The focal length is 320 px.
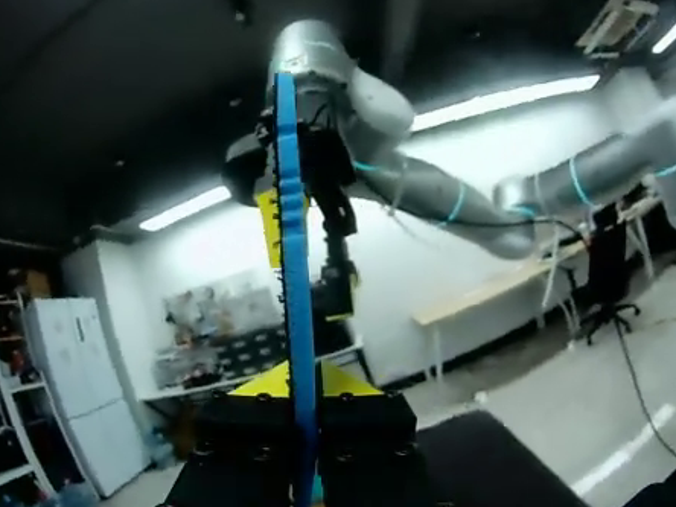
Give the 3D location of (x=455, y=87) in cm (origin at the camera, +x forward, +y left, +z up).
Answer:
(291.8, -128.6, 172.5)

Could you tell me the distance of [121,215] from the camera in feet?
9.877

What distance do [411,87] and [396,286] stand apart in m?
2.026

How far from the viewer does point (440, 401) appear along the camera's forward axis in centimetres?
247.0

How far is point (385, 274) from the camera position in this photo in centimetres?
306.8

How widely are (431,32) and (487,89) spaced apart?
33.88 inches

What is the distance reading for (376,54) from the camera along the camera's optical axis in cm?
254.4

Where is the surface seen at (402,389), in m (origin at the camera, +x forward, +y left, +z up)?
(3.015, -0.672, -1.368)

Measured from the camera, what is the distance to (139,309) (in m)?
3.186

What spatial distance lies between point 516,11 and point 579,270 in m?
2.884

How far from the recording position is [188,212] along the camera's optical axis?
3.097 m

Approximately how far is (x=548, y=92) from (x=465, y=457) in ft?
13.025

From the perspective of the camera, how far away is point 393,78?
9.311 feet

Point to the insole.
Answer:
(293, 247)

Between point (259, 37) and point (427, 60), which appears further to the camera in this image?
point (427, 60)

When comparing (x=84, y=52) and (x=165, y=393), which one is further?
(x=165, y=393)

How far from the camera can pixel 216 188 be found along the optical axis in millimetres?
2892

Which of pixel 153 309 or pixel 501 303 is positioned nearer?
pixel 501 303
